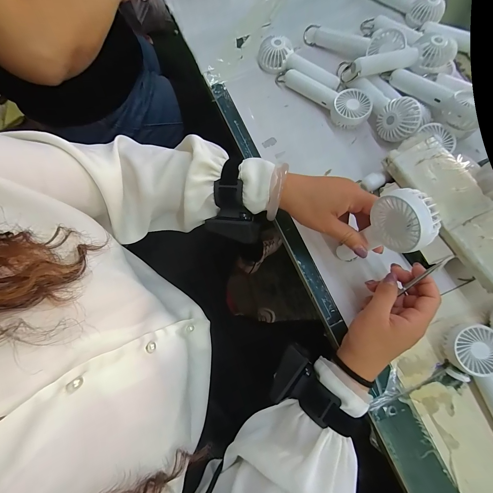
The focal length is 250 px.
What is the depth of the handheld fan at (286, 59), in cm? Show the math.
Edge pixels: (257, 58), (340, 80)
True size: about 14.3 cm
Size in the image = sqrt((340 - 257)^2 + (80 - 58)^2) = 86 px
Depth = focal length * true size / size in the image = 250 * 14.3 / 86 = 41.6 cm
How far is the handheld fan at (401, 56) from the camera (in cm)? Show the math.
Edge pixels: (346, 66), (456, 54)
True size: about 16.9 cm
Size in the image = sqrt((456 - 346)^2 + (66 - 54)^2) = 111 px
Depth = focal length * true size / size in the image = 250 * 16.9 / 111 = 38.1 cm
